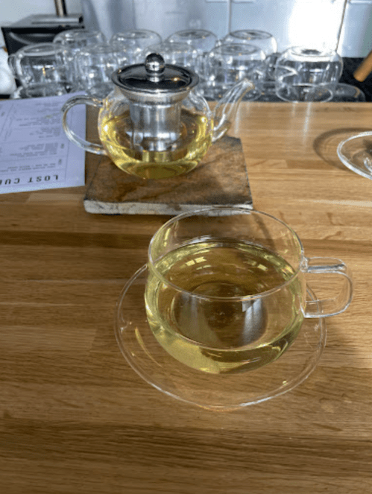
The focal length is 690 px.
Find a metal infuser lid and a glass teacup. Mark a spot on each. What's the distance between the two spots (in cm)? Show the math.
Metal infuser lid: pixel (155, 77), depth ≈ 56.6 cm
Glass teacup: pixel (232, 288), depth ≈ 49.1 cm
Gap in the image plane ≈ 18.0 cm
Depth gap = 56.6 - 49.1 = 7.5 cm
Distance = sqrt(gap in the image plane^2 + depth gap^2) = sqrt(18.0^2 + 7.5^2) = 19.5 cm
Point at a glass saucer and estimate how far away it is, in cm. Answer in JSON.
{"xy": [201, 380], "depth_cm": 45.2}
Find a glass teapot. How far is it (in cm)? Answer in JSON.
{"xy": [157, 118], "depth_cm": 58.6}
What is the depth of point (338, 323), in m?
0.494
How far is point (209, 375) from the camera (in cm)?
45.4
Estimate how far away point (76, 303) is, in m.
0.508
